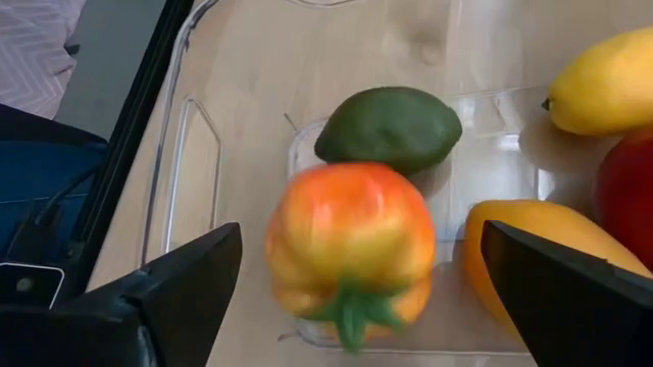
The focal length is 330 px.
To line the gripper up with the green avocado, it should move 2 cm to the right and 2 cm up.
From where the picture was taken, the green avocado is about 17 cm away.
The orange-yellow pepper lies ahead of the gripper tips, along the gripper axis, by 1 cm.
